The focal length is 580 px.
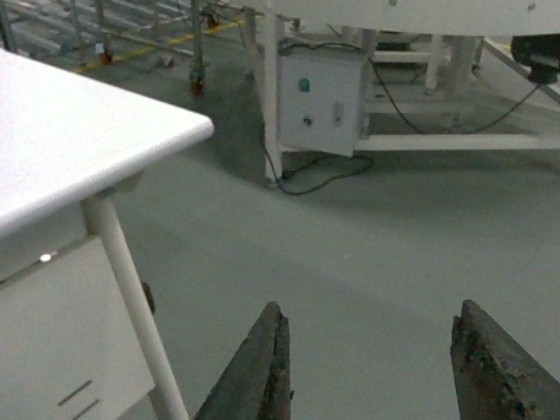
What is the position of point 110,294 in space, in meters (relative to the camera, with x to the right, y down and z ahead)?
(-0.227, 0.114, 0.799)

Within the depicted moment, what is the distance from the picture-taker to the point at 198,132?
686 millimetres

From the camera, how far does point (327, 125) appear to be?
188.2 centimetres

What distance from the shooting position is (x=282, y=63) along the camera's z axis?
5.954 feet

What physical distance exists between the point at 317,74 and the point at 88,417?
127.3 cm

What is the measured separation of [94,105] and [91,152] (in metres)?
0.127

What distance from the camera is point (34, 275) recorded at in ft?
2.331

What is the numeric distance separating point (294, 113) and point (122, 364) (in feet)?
3.986

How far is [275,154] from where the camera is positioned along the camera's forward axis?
6.548 ft

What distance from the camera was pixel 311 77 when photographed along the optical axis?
1.810 meters

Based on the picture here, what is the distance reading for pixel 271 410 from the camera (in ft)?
0.256

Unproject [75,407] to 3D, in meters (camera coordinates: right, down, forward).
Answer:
(-0.267, 0.260, 0.787)

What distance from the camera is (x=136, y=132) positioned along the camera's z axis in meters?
0.668

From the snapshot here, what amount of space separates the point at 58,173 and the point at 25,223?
7.0 centimetres

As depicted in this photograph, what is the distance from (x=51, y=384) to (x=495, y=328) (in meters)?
0.764

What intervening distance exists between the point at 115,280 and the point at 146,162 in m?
0.231

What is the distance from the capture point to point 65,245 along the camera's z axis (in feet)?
2.483

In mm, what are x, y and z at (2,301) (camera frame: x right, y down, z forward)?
(-317, 105, 686)
